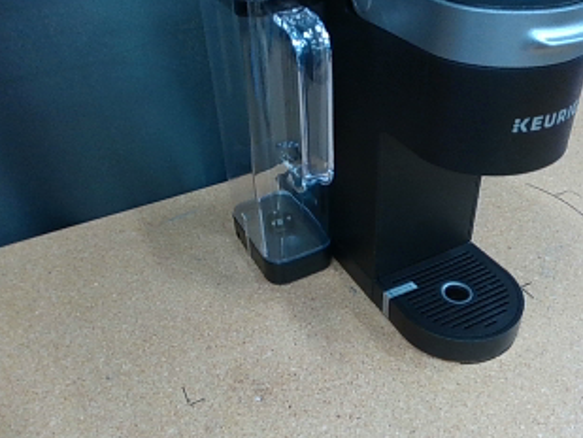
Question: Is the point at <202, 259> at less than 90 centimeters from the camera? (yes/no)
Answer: Yes

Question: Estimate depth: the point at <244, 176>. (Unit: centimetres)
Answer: Roughly 56.2 centimeters

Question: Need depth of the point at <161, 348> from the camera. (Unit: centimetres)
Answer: Roughly 54.1 centimeters

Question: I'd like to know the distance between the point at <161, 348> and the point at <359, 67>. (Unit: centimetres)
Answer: Roughly 30.9 centimeters

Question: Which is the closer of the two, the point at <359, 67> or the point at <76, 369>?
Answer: The point at <359, 67>

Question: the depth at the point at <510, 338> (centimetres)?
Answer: Roughly 50.7 centimeters

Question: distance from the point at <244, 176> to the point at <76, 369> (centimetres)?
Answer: Roughly 23.3 centimeters

